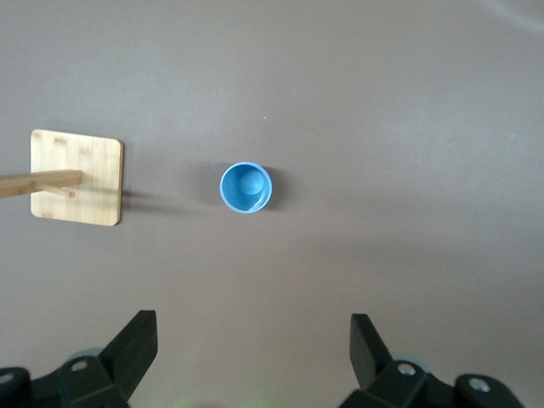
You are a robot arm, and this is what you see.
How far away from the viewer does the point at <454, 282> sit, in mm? 643 millimeters from the camera.
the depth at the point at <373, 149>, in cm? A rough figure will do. Maybe 60 centimeters.
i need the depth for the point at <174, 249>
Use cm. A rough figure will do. 62 centimeters from the camera.
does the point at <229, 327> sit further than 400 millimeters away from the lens yes
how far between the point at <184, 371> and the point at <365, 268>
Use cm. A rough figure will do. It comes to 42 centimeters.
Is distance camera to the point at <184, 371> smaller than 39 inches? yes
